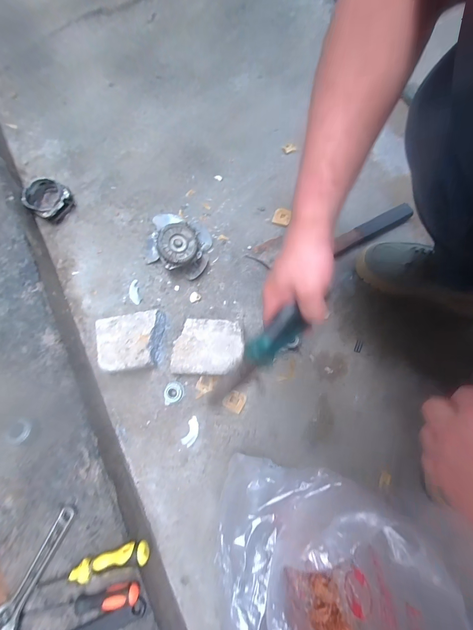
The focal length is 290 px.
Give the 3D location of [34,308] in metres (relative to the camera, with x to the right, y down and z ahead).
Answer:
(-0.380, -0.013, 0.542)

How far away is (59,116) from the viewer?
0.737 metres

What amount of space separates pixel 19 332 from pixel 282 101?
0.827 m

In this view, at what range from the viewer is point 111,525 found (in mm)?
453

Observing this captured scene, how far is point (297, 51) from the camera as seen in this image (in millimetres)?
798

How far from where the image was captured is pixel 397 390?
1.850ft

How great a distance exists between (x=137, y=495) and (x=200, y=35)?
1151 millimetres

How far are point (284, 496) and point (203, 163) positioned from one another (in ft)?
2.342

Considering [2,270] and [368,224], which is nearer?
[2,270]

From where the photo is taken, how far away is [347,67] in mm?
242

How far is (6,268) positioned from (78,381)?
0.273m

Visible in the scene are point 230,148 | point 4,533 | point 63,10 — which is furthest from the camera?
point 63,10

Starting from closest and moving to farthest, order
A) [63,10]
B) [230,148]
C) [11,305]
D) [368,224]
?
[11,305] < [368,224] < [230,148] < [63,10]

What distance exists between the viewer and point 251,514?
0.382 metres

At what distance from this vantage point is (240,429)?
56.4 cm

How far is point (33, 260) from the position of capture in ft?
1.870

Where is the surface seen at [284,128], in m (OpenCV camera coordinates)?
(0.125, -0.487, 0.751)

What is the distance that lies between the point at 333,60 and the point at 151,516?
696 mm

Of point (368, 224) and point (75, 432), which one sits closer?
point (75, 432)

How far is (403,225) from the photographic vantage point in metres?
0.656

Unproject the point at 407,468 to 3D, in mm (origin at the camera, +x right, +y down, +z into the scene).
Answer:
(317, 285, 534)

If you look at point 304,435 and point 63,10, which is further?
point 63,10

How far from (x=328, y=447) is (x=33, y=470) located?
0.518 m
